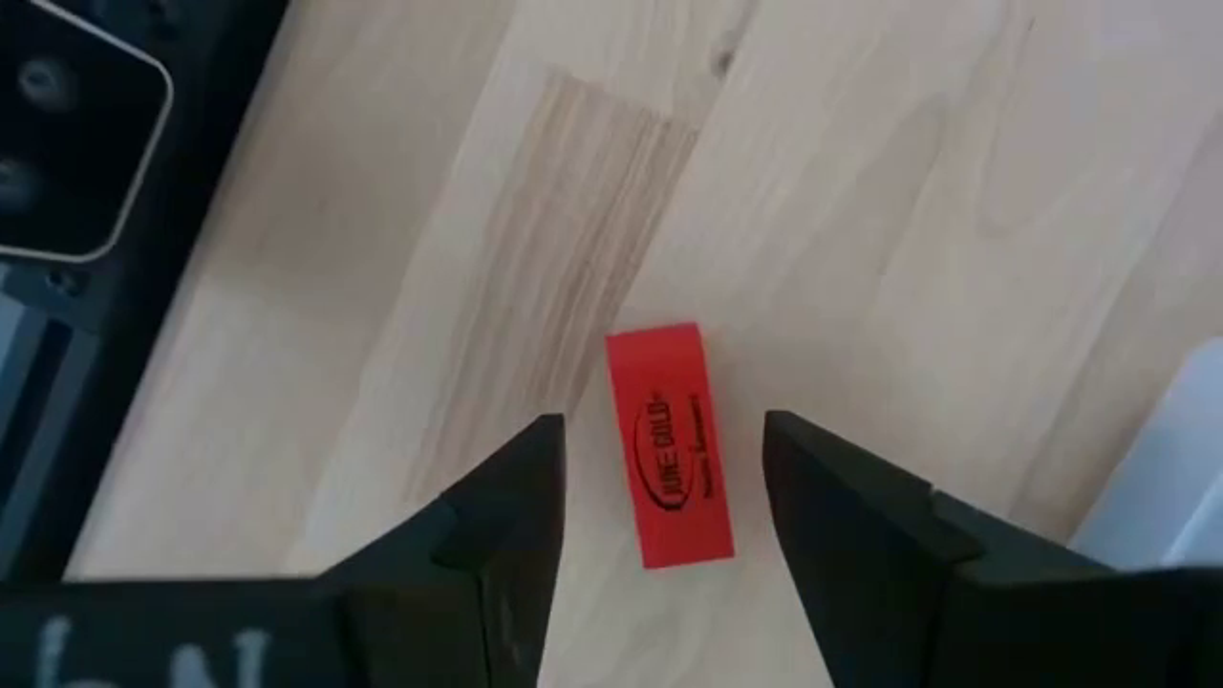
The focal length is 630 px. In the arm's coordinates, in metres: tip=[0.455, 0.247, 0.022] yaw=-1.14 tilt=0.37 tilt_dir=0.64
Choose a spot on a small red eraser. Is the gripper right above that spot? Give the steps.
Small red eraser: pixel (669, 471)
Where the gripper would land: (668, 436)
Offset right in the picture ≈ 0.000 m
Offset up in the picture ≈ -0.008 m
Picture right, in the arm's axes = (cos(yaw), sin(yaw)) = (cos(-1.14), sin(-1.14)) = (0.418, -0.909)
Picture up, in the arm's axes = (-sin(yaw), cos(yaw)) = (0.909, 0.418)
Move = offset right × picture right + offset up × picture up = 0.000 × (0.418, -0.909) + (-0.008) × (0.909, 0.418) = (-0.007, -0.003) m
Target = tip + move = (0.455, 0.247) + (-0.007, -0.003) = (0.448, 0.244) m
Length of the move = √((-0.007)² + (-0.003)²) = 0.008 m
Lined up (within 0.02 m)? 0.008 < 0.02, so yes
